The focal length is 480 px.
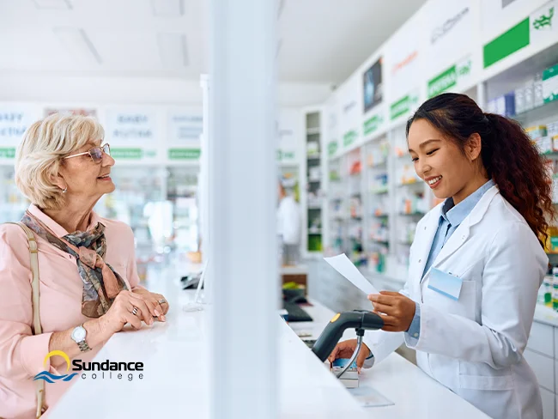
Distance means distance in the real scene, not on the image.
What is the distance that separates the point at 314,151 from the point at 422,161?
635 cm

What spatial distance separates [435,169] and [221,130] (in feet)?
3.48

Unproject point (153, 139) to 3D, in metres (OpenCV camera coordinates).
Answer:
(-0.98, -0.55, 3.73)

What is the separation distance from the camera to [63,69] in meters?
2.82

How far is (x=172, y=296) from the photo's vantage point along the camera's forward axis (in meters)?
1.53

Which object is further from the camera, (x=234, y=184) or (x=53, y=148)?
(x=53, y=148)

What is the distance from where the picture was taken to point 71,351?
1.02m

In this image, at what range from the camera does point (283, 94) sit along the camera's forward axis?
7.90 meters

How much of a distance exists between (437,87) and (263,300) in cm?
381

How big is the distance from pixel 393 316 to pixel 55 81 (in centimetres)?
178

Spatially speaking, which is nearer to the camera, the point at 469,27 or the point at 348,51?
the point at 469,27

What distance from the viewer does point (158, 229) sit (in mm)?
1754

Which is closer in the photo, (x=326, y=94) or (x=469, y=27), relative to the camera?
(x=469, y=27)

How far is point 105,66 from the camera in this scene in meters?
4.08

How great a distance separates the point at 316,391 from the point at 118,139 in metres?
0.74

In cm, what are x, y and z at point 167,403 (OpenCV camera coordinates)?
(-20, 35, 87)

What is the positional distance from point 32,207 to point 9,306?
0.71ft

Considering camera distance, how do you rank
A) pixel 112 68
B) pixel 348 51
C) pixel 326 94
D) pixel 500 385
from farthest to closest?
pixel 326 94 → pixel 348 51 → pixel 112 68 → pixel 500 385

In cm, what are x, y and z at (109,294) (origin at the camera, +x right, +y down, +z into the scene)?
(-40, 20, 113)

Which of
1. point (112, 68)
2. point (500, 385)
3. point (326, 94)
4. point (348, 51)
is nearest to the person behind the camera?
point (500, 385)

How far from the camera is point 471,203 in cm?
158

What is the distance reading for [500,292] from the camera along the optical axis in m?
1.35

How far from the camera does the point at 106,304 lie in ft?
3.66
